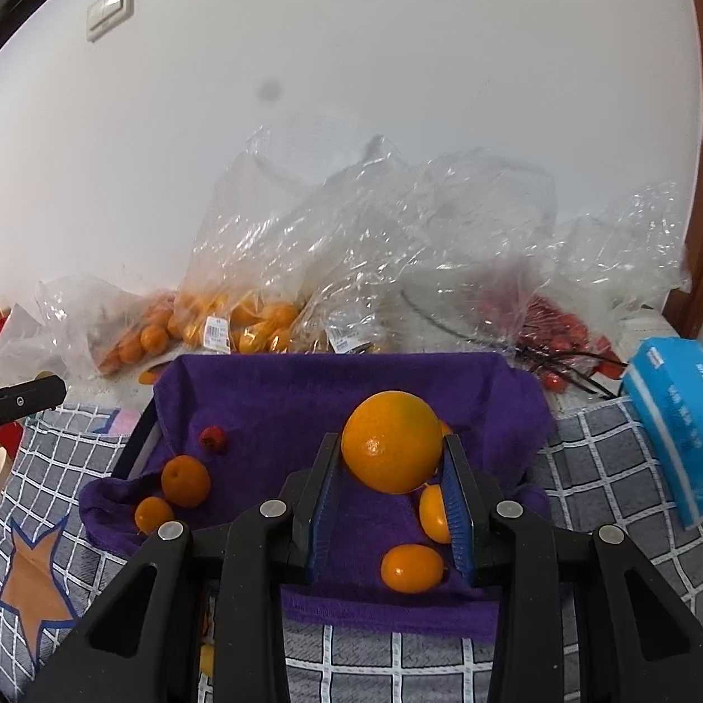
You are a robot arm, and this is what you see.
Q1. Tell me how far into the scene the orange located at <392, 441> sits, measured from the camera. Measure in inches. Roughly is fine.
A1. 4 in

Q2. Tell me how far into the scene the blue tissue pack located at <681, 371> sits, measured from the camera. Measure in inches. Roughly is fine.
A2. 8 in

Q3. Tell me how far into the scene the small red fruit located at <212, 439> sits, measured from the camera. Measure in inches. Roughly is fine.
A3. 10 in

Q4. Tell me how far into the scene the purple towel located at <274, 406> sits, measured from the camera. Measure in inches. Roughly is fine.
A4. 12 in

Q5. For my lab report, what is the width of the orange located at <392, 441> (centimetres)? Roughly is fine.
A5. 3 cm

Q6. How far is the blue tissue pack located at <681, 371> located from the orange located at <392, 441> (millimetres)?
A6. 251 mm

